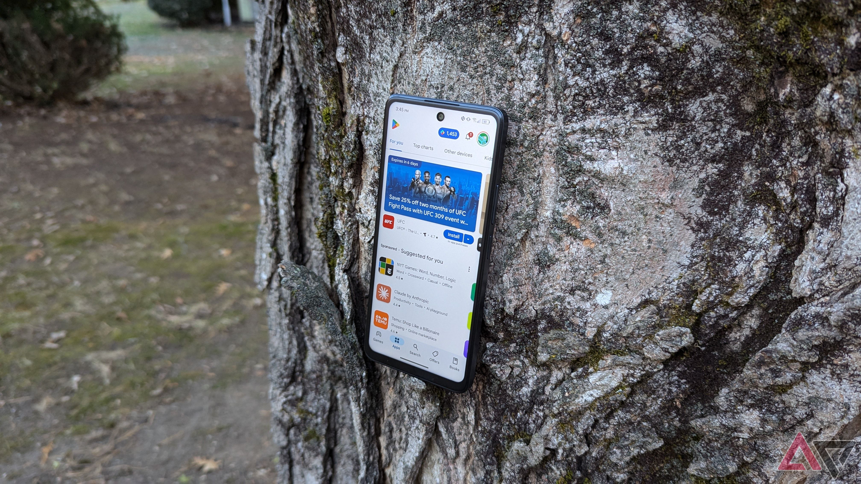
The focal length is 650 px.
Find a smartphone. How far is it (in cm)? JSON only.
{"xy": [433, 237], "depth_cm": 37.4}
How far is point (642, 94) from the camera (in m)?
0.312
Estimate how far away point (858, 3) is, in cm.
27.2
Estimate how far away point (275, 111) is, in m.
0.460
